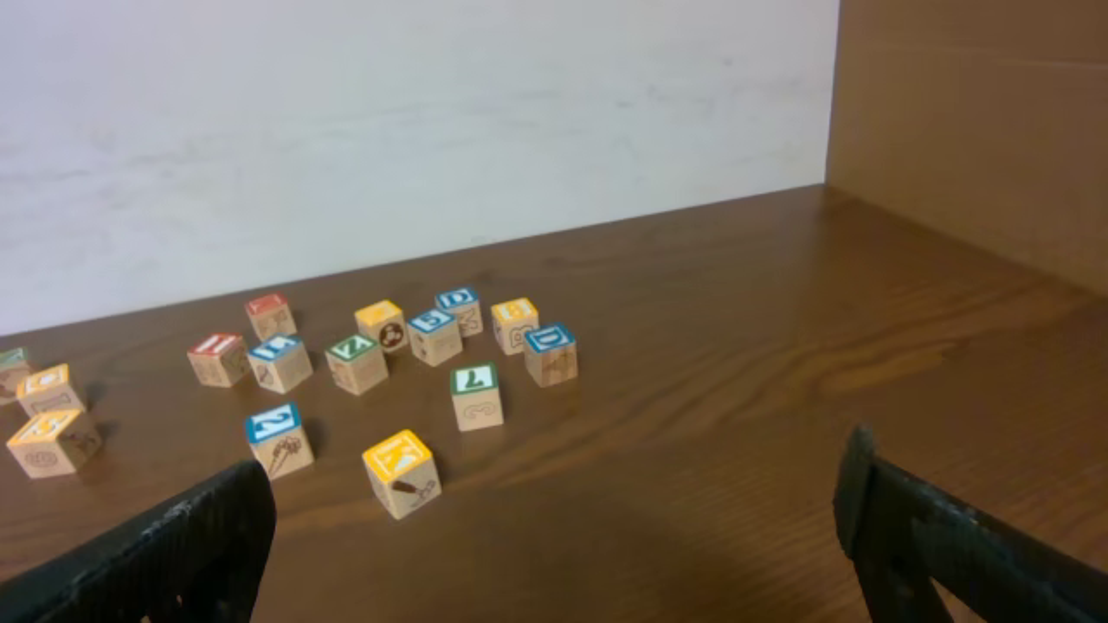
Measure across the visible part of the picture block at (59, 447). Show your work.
Real size ≈ 4.6 cm
Endpoints: (38, 416), (76, 472)
Size in the image = √((76 - 38)² + (472 - 416)²) = 68 px
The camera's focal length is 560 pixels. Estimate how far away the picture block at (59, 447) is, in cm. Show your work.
Depth = focal length · real size / size in the image = 560 · 4.6 / 68 = 37.9 cm
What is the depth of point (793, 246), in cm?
56.5
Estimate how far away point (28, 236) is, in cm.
50.9
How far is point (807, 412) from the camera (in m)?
0.355
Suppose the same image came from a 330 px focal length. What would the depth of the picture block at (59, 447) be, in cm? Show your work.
Depth = focal length · real size / size in the image = 330 · 4.6 / 68 = 22.3 cm
